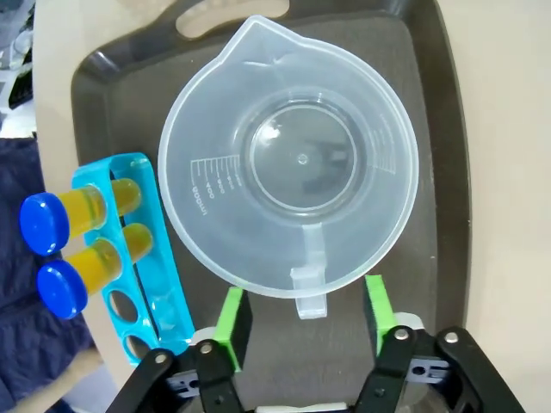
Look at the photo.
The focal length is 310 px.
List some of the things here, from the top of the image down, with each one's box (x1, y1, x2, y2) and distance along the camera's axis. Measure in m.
brown plastic tray: [71, 0, 470, 408]; 0.227 m
blue test tube rack: [72, 153, 195, 365]; 0.224 m
test tube with blue cap: [20, 178, 141, 256]; 0.132 m
test tube with blue cap: [37, 223, 153, 318]; 0.138 m

